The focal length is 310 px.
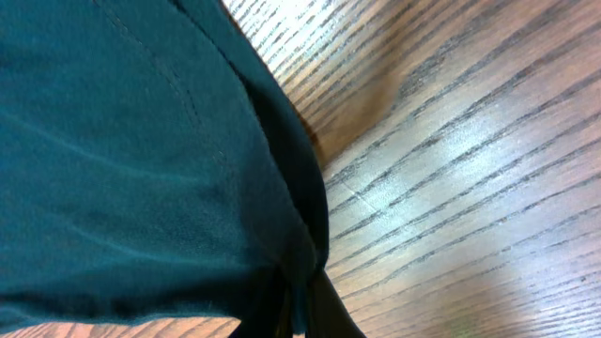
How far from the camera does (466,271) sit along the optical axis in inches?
4.84

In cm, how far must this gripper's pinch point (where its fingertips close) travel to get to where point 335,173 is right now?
3.9

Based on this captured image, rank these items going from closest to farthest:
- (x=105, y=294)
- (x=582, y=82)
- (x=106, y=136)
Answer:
(x=582, y=82) → (x=106, y=136) → (x=105, y=294)

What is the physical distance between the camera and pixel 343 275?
5.39 inches

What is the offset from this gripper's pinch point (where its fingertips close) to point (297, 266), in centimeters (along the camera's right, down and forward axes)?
(0.0, -0.3, 0.3)

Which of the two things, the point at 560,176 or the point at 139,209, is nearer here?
the point at 560,176

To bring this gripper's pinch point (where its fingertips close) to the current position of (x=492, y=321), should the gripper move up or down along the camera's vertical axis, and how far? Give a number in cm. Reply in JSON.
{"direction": "down", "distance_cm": 3.4}

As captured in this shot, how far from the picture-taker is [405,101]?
0.093 m

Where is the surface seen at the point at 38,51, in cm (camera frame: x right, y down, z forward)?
(-8.6, -3.9, 10.0)

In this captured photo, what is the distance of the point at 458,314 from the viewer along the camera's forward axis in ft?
0.446

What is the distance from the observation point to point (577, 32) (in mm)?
77

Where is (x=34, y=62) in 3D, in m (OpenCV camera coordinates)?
(-0.089, -0.036, 0.102)

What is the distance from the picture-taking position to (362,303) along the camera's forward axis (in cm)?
14.4

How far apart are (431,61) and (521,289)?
10.2 cm

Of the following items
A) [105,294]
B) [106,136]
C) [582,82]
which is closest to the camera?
[582,82]

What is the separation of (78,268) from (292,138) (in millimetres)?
154

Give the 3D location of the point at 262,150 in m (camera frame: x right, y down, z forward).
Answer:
(-0.013, -0.006, 0.108)

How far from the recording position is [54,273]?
176mm

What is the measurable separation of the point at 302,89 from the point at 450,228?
0.246ft

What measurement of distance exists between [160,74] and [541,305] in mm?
172

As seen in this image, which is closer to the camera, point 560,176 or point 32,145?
point 560,176

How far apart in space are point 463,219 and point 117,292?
185 millimetres

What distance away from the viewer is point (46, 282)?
0.183m

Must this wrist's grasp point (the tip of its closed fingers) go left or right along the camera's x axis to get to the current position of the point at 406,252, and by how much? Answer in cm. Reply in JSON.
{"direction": "right", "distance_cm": 4.4}

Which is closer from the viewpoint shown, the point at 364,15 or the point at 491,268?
the point at 364,15

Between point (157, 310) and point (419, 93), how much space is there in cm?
17.3

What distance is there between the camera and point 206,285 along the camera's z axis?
0.512ft
